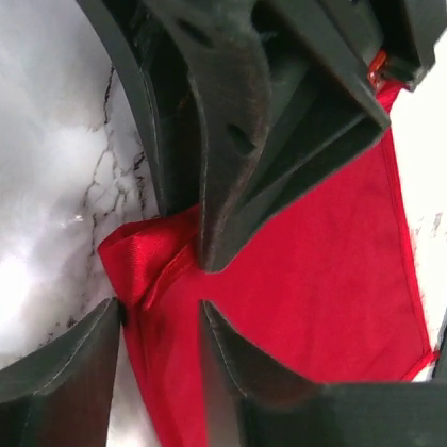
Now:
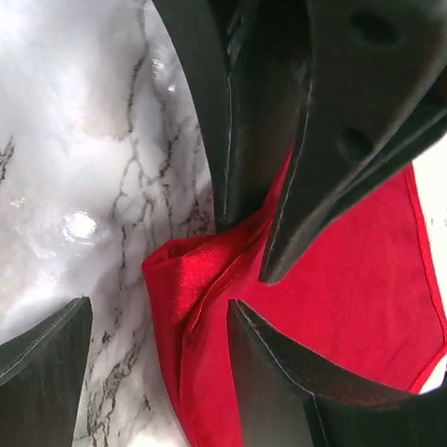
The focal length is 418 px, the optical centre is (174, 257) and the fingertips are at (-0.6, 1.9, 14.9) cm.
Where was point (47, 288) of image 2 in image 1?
[13, 270]
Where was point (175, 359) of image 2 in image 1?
[139, 345]
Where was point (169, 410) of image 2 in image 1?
[136, 399]
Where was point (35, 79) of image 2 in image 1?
[11, 66]
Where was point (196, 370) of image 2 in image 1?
[165, 362]
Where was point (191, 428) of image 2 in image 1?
[159, 420]
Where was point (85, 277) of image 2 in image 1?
[53, 261]
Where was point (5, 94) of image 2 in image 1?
out of view
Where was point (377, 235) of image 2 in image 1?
[358, 241]
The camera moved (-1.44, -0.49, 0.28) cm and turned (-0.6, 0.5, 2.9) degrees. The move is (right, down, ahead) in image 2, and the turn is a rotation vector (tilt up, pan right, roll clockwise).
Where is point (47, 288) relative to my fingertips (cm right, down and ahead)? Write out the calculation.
Match in image 1: (13, 270)
Lens distortion: small
With the camera's turn undone = (13, 270) rotated by (0.6, -0.5, -2.9) degrees = (10, 274)
Disparity in x = 10 - 47 = -37 px
Pixels from centre = 10 - 174 = -164 px
Depth = (focal length × move right - pixels from centre × move ahead) / disparity = (418 × (-1.44) - (-164) × 0.28) / (-37) = (-601.92 - (-45.92)) / (-37) = -556 / (-37) = 15.0 cm
Right of the camera = (x - centre x) × depth / focal length = (47 - 174) × 15.0 / 418 = -4.6 cm
Down from the camera = (y - centre y) × depth / focal length = (288 - 257) × 15.0 / 418 = 1.1 cm
From the fingertips = (right, down, depth) - fingertips = (-4.6, 1.1, 15.0) - (-0.6, 1.9, 14.9) = (-4.0, -0.8, 0.1) cm
Would closing now pinch that exact spot? maybe
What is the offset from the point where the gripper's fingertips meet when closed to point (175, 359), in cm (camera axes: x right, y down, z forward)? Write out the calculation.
Match in image 1: (139, 345)
Lens distortion: small
With the camera's turn undone = (139, 345) rotated by (0.6, -0.5, -2.9) degrees = (140, 342)
Disparity in x = 140 - 175 = -35 px
Pixels from centre = 140 - 174 = -34 px
Depth = (focal length × move right - pixels from centre × move ahead) / disparity = (418 × (-1.44) - (-34) × 0.28) / (-35) = (-601.92 - (-9.52)) / (-35) = -592.4 / (-35) = 16.9 cm
Right of the camera = (x - centre x) × depth / focal length = (175 - 174) × 16.9 / 418 = 0.0 cm
Down from the camera = (y - centre y) × depth / focal length = (359 - 257) × 16.9 / 418 = 4.1 cm
From the fingertips = (right, down, depth) - fingertips = (0.0, 4.1, 16.9) - (-0.6, 1.9, 14.9) = (0.6, 2.2, 2.0) cm
Would closing now pinch that exact spot? no
